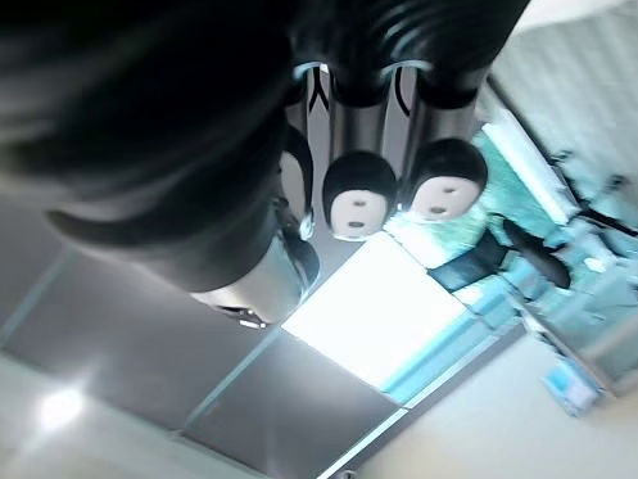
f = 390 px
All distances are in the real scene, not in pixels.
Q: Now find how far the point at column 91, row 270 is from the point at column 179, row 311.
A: around 574 mm
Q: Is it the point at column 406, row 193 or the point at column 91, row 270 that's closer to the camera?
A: the point at column 406, row 193
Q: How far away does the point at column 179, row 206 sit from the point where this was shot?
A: around 74 mm
